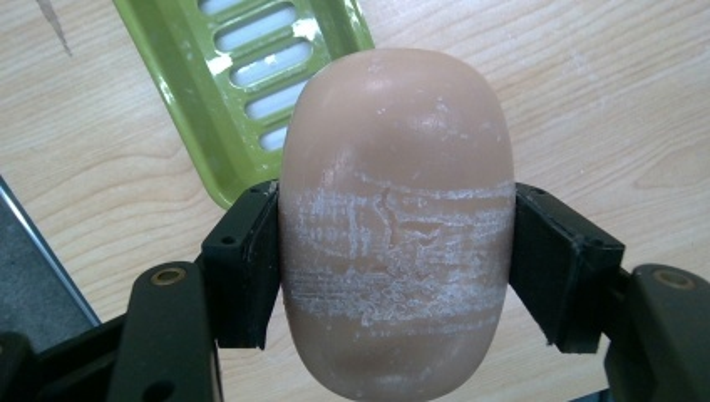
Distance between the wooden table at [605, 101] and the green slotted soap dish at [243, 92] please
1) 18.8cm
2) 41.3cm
1
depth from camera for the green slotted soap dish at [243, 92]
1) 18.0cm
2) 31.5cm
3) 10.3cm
1
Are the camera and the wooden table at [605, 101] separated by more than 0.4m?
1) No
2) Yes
1
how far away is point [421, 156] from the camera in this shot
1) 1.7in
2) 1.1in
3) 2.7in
3
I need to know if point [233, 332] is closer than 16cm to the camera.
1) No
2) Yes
2
